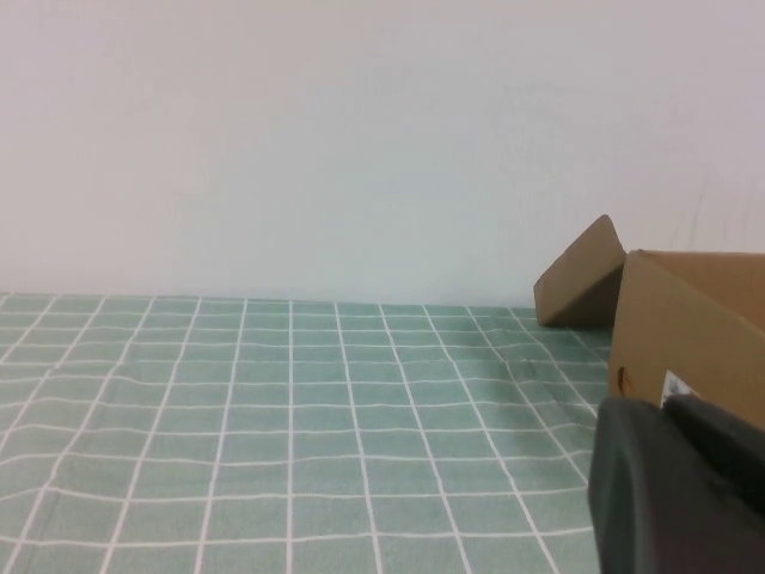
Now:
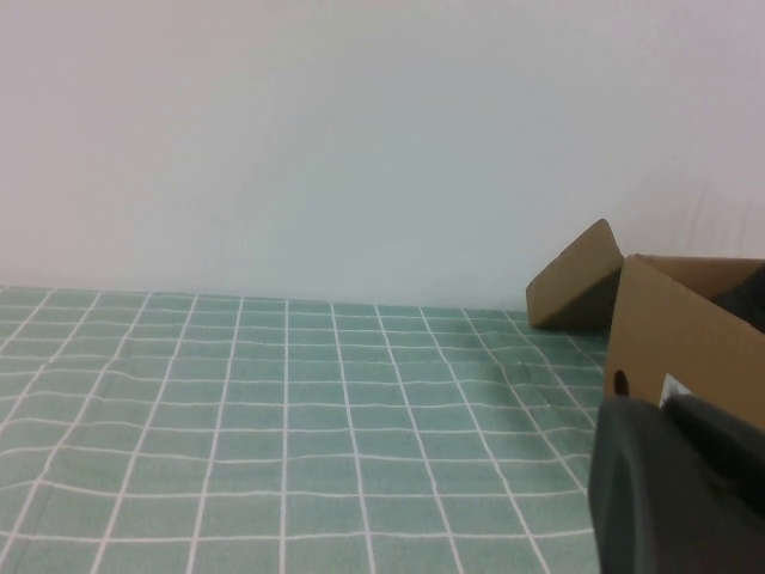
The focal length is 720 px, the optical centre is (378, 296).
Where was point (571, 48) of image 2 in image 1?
[571, 43]
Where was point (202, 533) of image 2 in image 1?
[209, 537]
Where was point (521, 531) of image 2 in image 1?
[528, 529]
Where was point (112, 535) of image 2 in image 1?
[119, 539]
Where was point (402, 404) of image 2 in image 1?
[407, 404]
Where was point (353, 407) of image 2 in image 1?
[358, 407]
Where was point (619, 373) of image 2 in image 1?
[622, 370]
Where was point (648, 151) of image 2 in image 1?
[650, 144]
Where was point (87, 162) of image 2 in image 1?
[89, 167]
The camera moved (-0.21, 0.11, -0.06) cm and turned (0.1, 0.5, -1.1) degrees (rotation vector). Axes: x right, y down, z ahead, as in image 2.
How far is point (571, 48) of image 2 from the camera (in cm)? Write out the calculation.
In image 1: (571, 43)
Lens distortion: small
With the camera's turn undone = (571, 43) rotated by (-0.1, -0.5, 1.1) degrees = (569, 49)
Disparity in x = 569 - 571 = -2 px, too small to triangulate
Depth by eye ≈ 65.3 cm
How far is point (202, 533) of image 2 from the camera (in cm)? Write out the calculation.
In image 1: (209, 537)
Lens distortion: small
With the camera's turn undone = (209, 537) rotated by (-0.1, -0.5, 1.1) degrees = (198, 536)
Disparity in x = 198 - 202 = -4 px, too small to triangulate
Depth by eye ≈ 39.6 cm
